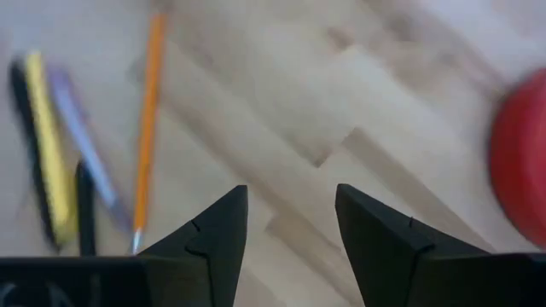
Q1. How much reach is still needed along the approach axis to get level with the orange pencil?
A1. 12.9 centimeters.

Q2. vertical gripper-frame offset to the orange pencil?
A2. 4.7 centimeters up.

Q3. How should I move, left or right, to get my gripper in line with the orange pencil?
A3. Left.

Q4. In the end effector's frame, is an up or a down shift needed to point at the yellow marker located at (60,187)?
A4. Down.

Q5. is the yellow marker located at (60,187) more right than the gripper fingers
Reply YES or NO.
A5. NO.

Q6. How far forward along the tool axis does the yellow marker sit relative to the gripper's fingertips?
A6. 8.5 centimeters.

